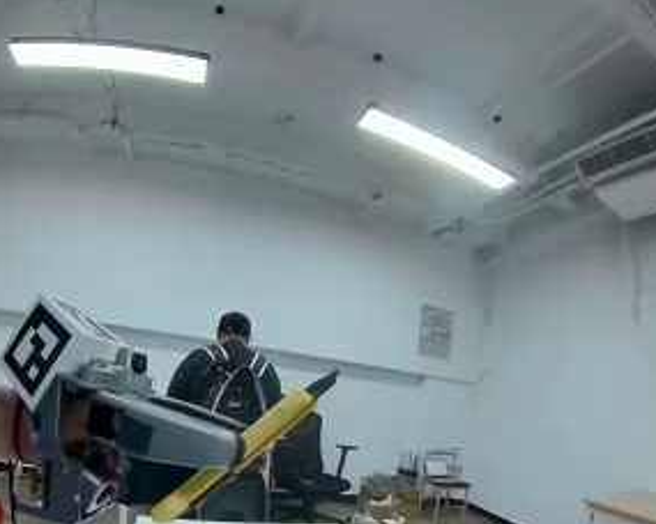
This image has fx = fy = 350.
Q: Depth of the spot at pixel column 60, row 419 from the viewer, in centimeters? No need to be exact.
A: 15 cm
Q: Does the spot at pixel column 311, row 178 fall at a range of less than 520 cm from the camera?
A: Yes
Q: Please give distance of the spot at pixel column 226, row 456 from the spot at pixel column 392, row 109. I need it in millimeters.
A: 3045 mm
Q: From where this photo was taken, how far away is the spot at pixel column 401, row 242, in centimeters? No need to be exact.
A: 393 cm
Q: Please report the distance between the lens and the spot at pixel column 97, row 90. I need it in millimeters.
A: 2572 mm
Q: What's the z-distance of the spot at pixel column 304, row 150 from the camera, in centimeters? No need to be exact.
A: 329 cm
